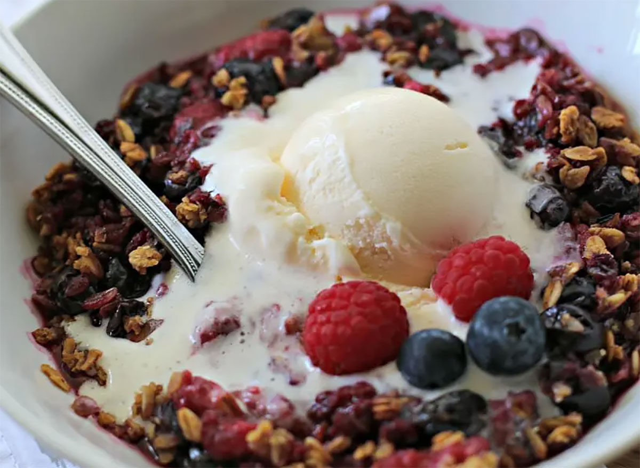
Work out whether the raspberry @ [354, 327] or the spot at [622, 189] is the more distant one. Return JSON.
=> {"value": "spot at [622, 189]"}
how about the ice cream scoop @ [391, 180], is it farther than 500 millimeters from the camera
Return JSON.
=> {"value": false}
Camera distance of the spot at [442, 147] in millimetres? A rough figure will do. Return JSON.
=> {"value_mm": 259}
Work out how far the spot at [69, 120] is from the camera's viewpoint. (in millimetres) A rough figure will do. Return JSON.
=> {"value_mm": 267}
